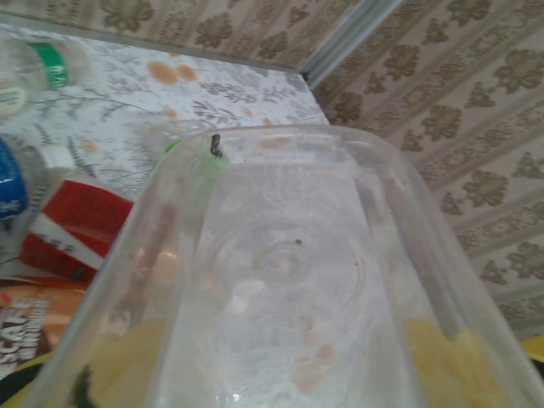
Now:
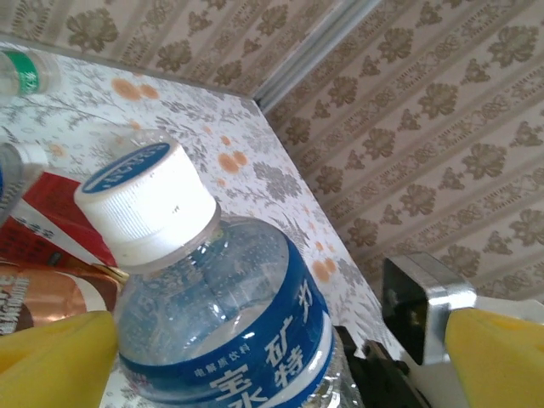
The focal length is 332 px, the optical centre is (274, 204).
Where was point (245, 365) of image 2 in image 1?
moved
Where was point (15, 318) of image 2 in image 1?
[35, 343]
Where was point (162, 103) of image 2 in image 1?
[200, 85]
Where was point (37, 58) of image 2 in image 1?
[64, 48]
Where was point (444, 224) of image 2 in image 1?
[515, 218]
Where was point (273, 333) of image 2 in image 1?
moved
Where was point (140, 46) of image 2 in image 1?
[177, 23]
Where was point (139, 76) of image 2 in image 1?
[177, 56]
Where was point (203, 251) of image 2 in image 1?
moved
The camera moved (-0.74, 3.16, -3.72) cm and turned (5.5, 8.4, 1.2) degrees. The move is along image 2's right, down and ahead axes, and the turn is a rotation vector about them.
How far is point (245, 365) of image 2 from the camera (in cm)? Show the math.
Match in image 1: it moved, so can't triangulate
Depth ≈ 8.8 cm
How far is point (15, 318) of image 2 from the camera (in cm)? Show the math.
Match in image 1: (35, 343)
Lens distortion: small
Corrected for the turn = (35, 343) rotated by (-5.5, -8.4, -1.2) degrees = (-60, 411)
Shift in y = 411 - 318 = 93 px
Pixels from centre = 411 - 204 = 207 px
Depth = (focal length · move down - pixels from centre · move ahead) / shift = (332 · 3.16 - 207 · (-3.72)) / 93 = (1049.12 - (-770.04)) / 93 = 1819.16 / 93 = 19.6 cm
